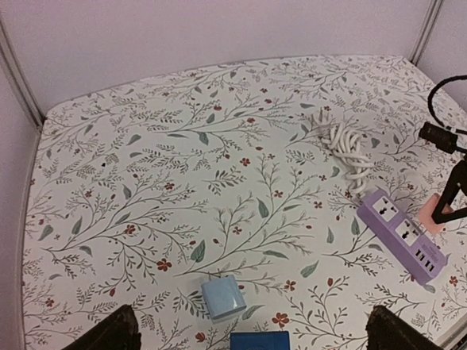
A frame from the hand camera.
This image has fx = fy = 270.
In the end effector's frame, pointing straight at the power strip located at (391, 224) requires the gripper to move down.
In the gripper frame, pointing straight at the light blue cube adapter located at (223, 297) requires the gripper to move down.
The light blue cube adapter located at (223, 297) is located 0.211 meters from the end effector's fingertips.
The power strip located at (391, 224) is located 0.328 meters from the end effector's fingertips.
